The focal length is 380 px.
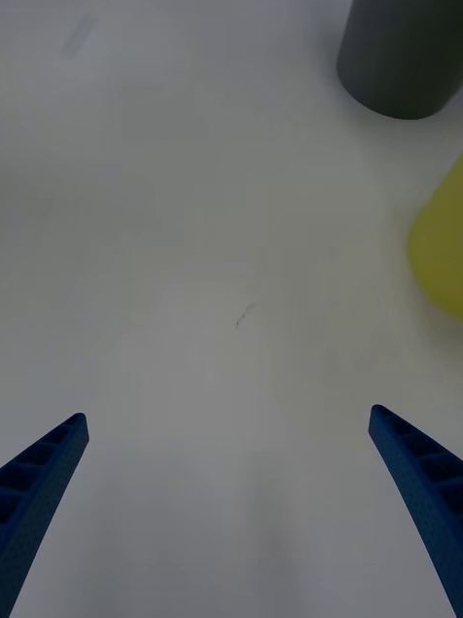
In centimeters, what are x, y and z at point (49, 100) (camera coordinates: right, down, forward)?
(-20.5, -23.4, 42.4)

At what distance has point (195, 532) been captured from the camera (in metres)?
0.28

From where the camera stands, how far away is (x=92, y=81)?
442 millimetres

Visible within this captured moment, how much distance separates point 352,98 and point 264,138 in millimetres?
150

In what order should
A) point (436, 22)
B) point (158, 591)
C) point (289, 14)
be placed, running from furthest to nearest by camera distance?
point (289, 14)
point (436, 22)
point (158, 591)

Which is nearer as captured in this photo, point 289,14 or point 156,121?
point 156,121

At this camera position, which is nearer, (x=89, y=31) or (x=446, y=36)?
(x=446, y=36)

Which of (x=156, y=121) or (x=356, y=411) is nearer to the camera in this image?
(x=356, y=411)

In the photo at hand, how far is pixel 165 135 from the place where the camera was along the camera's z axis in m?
0.42

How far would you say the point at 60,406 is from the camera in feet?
0.98

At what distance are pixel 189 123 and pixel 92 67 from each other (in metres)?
0.14

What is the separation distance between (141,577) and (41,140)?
41.5cm

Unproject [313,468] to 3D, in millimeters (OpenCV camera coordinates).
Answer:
(67, 130, 309)

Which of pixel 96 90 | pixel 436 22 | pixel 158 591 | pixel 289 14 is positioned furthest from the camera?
pixel 289 14

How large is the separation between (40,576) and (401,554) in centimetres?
26.7

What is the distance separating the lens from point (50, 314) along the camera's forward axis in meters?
0.33

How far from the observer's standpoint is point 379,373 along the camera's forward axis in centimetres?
35.1

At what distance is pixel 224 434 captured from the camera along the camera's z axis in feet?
1.01

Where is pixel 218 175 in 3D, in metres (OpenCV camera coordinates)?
(-0.014, -0.143, 0.410)

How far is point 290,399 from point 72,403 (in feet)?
0.59

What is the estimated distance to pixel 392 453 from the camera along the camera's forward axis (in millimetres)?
145

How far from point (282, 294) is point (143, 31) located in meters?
0.40

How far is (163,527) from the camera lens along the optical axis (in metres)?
0.28
